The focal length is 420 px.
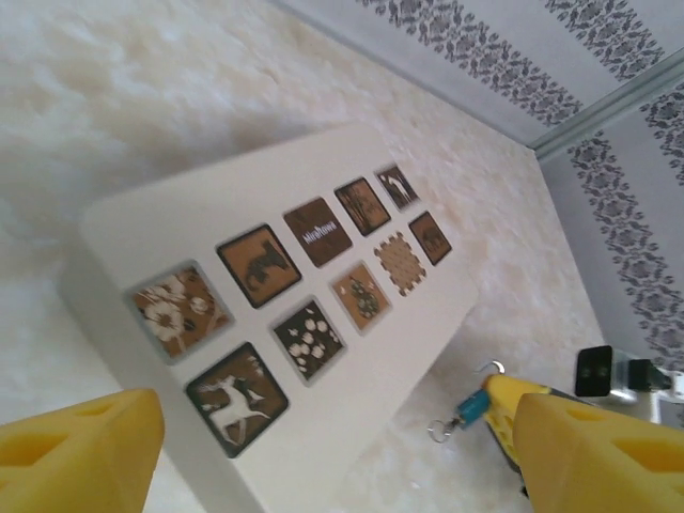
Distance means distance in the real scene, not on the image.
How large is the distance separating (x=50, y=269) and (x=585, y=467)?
27.2 cm

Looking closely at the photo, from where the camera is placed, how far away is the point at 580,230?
2.598 feet

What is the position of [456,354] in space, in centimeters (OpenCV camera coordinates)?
(12.6, 9.8, 43.5)

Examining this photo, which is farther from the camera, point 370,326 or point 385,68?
point 385,68

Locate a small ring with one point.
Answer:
(438, 432)

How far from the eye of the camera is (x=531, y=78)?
703mm

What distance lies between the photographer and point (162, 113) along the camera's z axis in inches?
13.04

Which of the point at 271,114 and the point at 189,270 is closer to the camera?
the point at 189,270

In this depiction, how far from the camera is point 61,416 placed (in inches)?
3.03

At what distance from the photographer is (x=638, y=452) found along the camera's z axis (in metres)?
0.07

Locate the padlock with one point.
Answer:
(473, 405)

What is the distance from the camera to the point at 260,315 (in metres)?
0.22

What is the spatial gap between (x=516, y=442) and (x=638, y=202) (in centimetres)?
81.0

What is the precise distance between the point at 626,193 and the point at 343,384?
0.75 m

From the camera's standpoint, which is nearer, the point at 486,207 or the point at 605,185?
the point at 486,207

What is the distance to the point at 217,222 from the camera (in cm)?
22.3

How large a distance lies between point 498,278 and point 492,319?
0.07 meters

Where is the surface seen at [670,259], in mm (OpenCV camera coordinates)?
(547, -1, 676)

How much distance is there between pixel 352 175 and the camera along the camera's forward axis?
0.30 metres
